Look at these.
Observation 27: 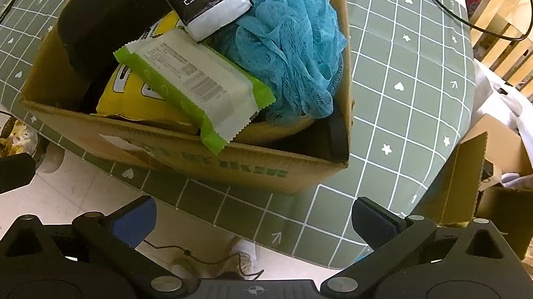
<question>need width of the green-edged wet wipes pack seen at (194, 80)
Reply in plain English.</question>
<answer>4.7 centimetres or so.</answer>
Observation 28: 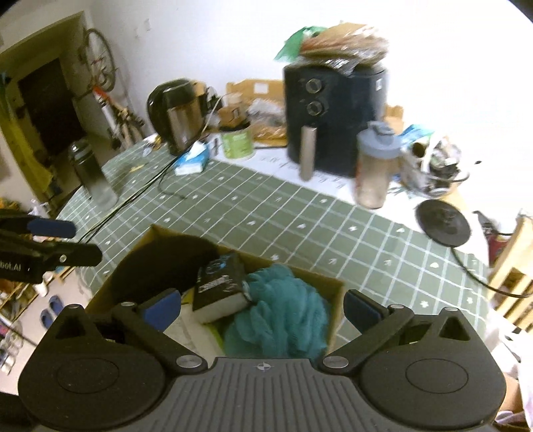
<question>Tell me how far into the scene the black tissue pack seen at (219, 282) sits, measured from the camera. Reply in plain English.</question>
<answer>Somewhere near 21.2 centimetres.</answer>
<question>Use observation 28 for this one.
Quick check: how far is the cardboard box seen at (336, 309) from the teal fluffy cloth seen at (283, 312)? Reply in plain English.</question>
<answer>I get 6.0 centimetres.</answer>
